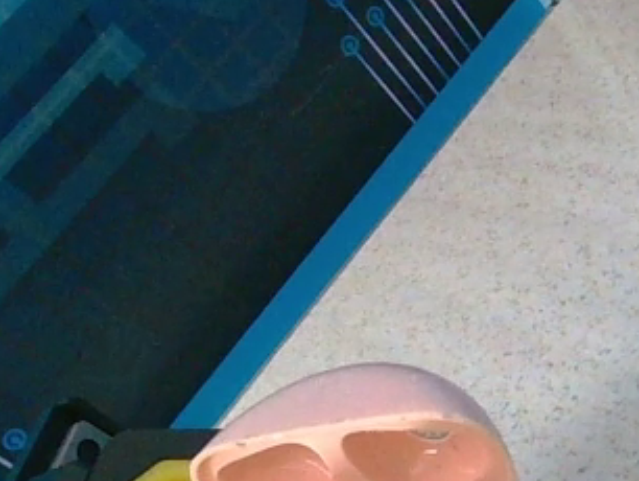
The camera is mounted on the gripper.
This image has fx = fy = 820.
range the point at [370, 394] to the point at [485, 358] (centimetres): 39
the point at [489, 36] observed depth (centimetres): 80
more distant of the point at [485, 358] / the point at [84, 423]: point at [485, 358]
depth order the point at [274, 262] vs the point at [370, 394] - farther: point at [274, 262]
